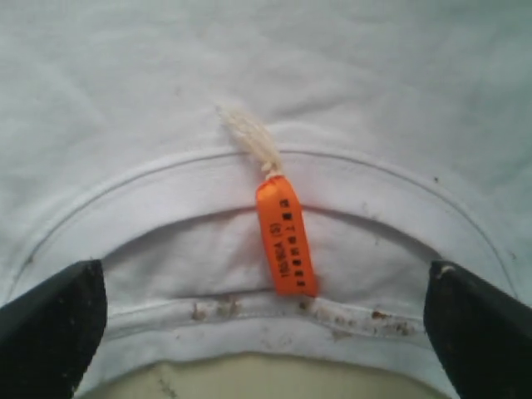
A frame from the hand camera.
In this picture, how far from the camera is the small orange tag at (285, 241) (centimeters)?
12.8 centimeters
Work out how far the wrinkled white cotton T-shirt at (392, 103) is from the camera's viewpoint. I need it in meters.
0.136 meters
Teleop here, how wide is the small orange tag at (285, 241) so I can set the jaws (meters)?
0.013 meters
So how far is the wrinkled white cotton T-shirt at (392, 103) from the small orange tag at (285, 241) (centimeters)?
5.8 centimeters
